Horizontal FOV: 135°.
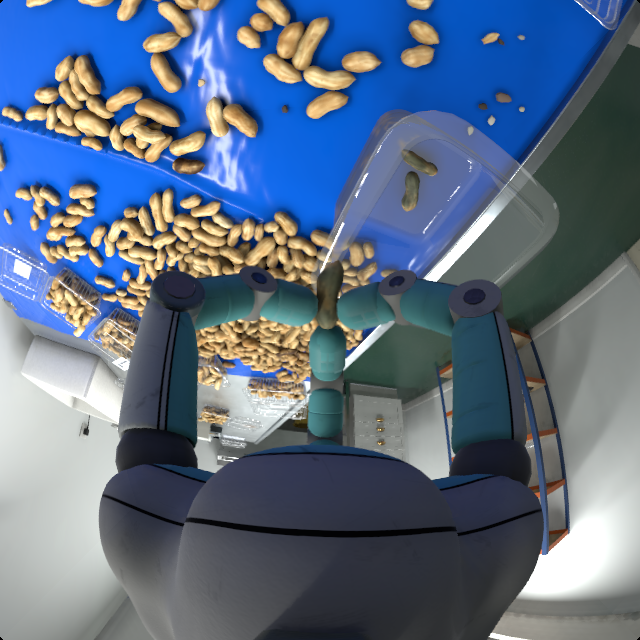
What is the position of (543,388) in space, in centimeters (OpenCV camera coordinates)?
(185.9, 57.0, 167.2)

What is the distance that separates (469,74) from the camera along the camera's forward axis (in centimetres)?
14.1

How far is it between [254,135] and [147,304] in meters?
0.20

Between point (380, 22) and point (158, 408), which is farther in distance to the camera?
point (380, 22)

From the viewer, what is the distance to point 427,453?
2.82 m

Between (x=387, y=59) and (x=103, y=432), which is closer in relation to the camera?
(x=387, y=59)

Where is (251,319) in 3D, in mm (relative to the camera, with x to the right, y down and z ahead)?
(-33, 0, 130)

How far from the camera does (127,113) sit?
0.543ft

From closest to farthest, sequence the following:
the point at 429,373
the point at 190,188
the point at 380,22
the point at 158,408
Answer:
the point at 158,408, the point at 380,22, the point at 190,188, the point at 429,373

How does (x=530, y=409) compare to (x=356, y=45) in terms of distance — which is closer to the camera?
(x=356, y=45)

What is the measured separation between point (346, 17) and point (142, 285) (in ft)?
1.43

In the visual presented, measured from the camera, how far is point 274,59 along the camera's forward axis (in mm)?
140

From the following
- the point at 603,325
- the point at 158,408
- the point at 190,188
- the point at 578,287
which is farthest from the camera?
the point at 578,287

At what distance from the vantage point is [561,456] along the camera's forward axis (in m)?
1.30

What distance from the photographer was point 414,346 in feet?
7.09

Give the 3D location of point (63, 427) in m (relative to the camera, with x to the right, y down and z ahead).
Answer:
(-1.253, 0.525, 0.827)

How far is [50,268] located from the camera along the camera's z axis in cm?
33.3

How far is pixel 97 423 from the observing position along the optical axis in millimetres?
1210

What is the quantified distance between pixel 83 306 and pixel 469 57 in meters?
0.65

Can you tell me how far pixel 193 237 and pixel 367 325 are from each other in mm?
268

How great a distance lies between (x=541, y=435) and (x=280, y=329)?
6.468 feet

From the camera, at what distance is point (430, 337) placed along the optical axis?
2.04m

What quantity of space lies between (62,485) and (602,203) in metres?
3.28
